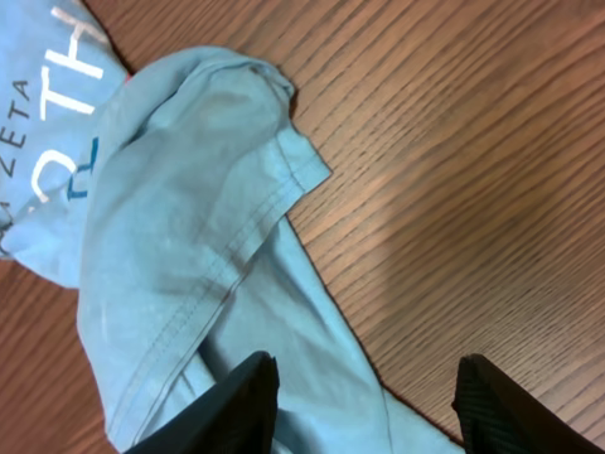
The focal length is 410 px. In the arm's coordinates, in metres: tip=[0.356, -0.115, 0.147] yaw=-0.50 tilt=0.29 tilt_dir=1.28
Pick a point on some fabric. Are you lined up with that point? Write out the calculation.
Fabric: pixel (46, 73)
Spot straight below the gripper: (383, 245)
Gap right in the image ≈ -0.197 m
Gap up in the image ≈ 0.101 m
Image right, in the arm's axes = (cos(yaw), sin(yaw)) = (cos(-0.50), sin(-0.50)) = (0.878, -0.479)
Image up, in the arm's axes = (-sin(yaw), cos(yaw)) = (0.479, 0.878)
Move = gap right × image right + gap up × image up = -0.197 × (0.878, -0.479) + 0.101 × (0.479, 0.878) = (-0.125, 0.183) m
Goal = tip + move = (0.356, -0.115) + (-0.125, 0.183) = (0.231, 0.068) m
Distance to move = √((-0.125)² + 0.183²) = 0.222 m
Lined up (within 0.02 m)? 0.222 ≥ 0.02, so no
